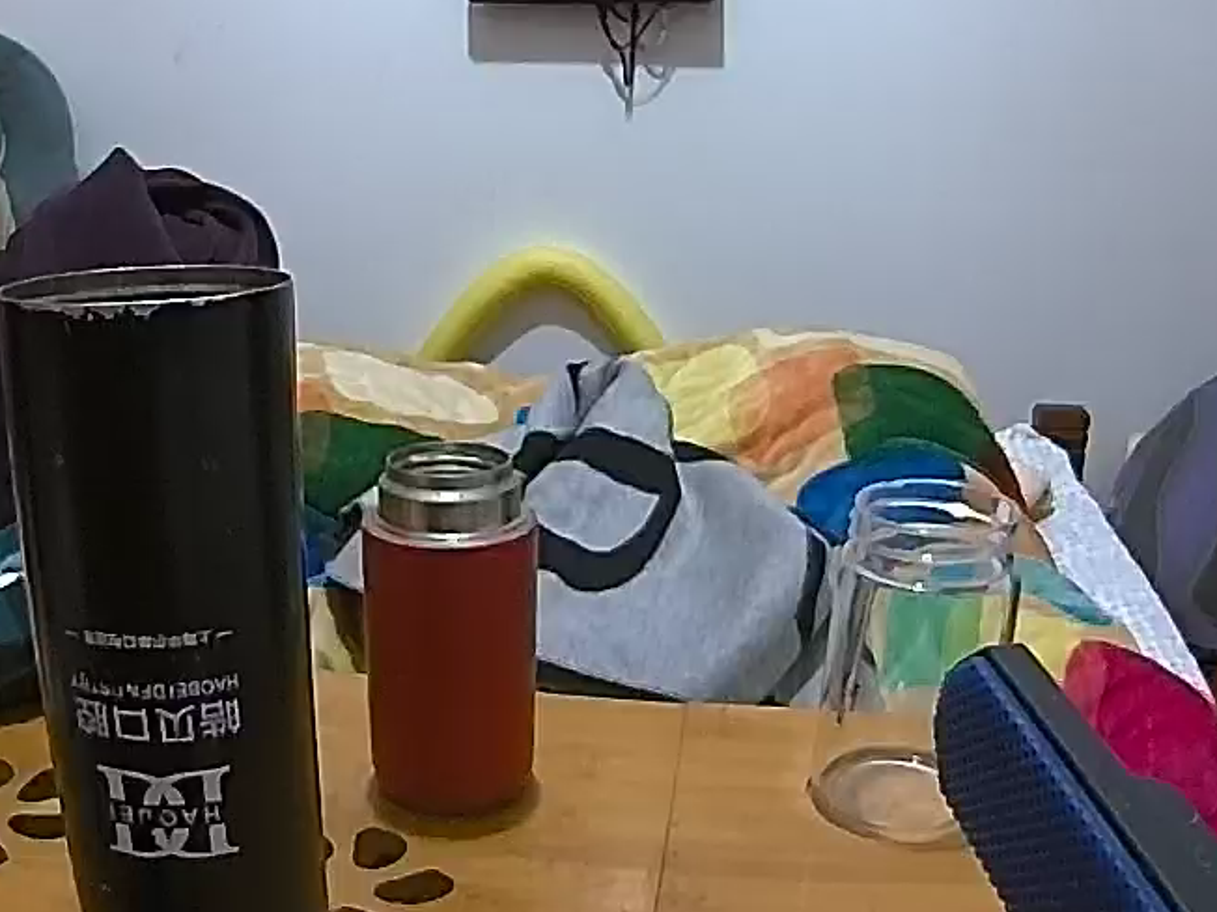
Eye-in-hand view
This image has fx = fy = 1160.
Tapping the tall black cup on its left edge sends it which way, toward the centre or away from the centre of the image? toward the centre
In a horizontally mirrored copy of this shot, the red bottle seen at x=443, y=525 sits on which side of the tall black cup, left or right? left
If this image were a map with north pointing down, which of the red bottle seen at x=443, y=525 or the tall black cup would lie further north? the red bottle
